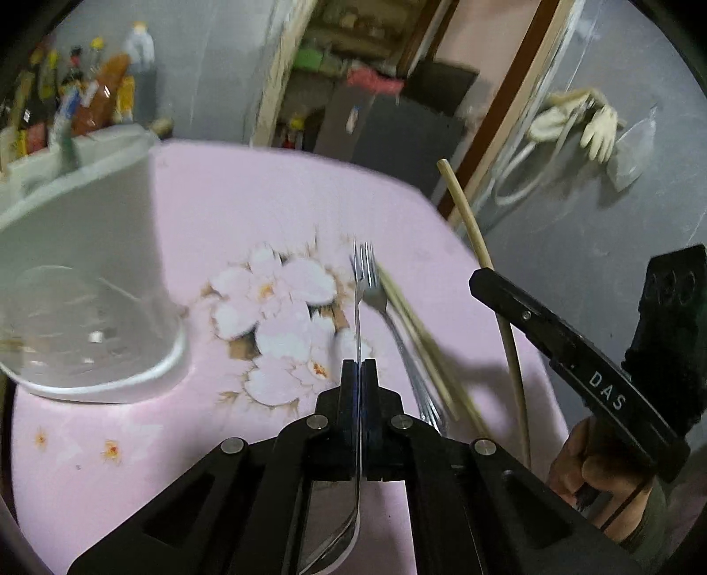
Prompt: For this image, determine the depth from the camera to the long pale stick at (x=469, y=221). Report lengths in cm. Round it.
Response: 15 centimeters

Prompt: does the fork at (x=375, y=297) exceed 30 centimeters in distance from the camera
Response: No

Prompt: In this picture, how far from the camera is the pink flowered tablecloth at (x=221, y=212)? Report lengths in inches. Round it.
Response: 9 inches

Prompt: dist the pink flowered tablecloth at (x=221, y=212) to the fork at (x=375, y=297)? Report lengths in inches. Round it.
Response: 7 inches

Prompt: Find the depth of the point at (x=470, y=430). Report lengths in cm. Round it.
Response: 18 centimeters

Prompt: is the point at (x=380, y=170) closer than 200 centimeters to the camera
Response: Yes

